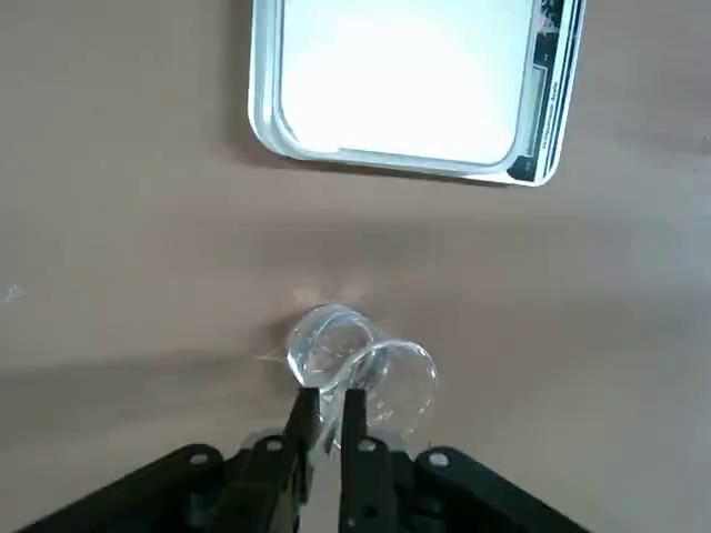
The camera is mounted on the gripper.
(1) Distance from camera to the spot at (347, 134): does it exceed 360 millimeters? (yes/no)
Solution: no
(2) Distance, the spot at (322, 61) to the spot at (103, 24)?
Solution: 94 millimeters
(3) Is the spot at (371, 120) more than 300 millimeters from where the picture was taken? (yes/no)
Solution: no
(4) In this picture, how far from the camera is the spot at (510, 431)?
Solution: 347 millimeters
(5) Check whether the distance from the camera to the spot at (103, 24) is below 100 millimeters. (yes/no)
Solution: no
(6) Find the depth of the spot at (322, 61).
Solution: 190 millimeters
